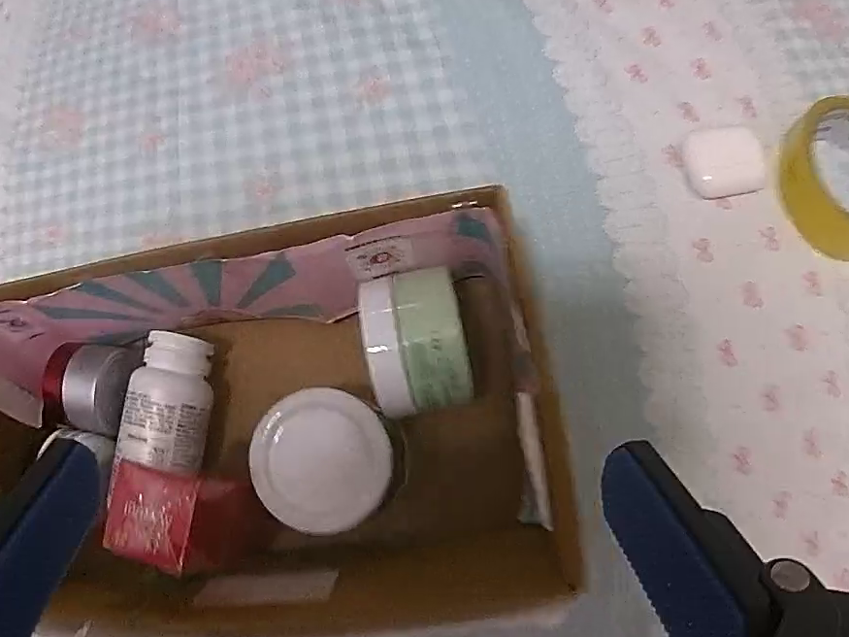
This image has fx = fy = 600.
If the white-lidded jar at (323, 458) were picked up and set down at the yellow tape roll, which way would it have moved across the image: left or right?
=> Right
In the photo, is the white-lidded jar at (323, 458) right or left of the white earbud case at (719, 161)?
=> Left
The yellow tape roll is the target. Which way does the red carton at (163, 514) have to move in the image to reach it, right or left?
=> Right
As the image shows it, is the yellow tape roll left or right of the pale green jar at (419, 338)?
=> Right
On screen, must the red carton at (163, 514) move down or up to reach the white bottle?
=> Up
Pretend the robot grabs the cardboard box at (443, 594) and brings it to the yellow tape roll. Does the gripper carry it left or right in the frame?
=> Right
